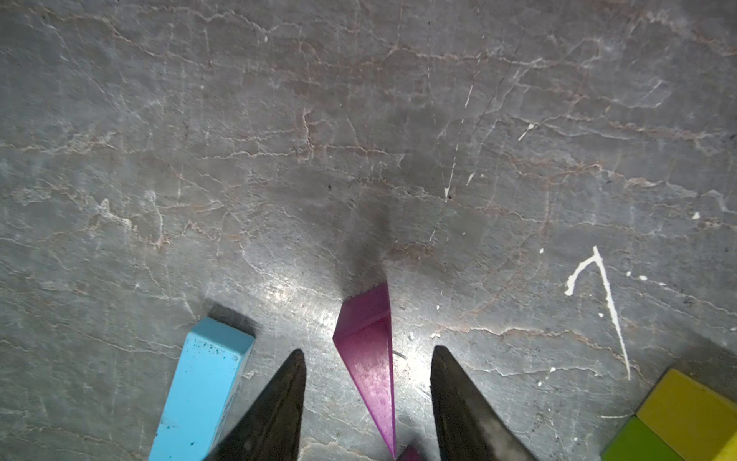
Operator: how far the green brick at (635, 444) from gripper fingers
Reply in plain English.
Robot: 14.6 centimeters, roughly.
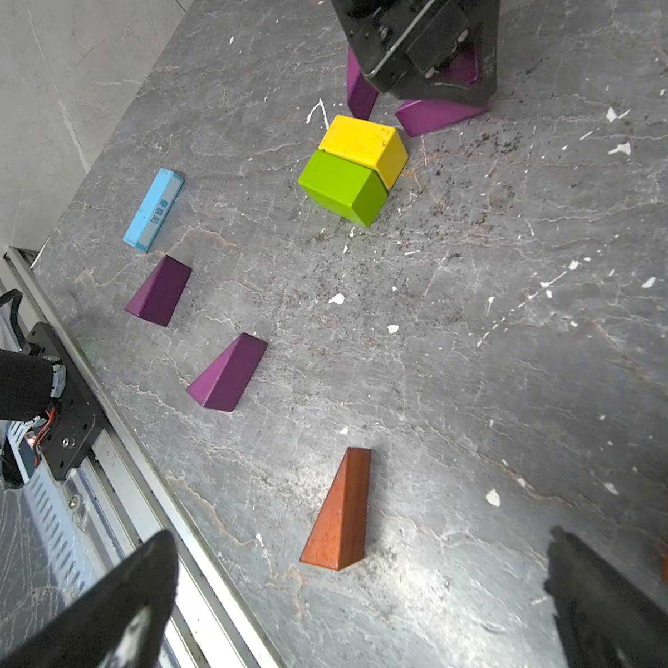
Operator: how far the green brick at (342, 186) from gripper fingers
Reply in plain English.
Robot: 22.9 centimeters, roughly.
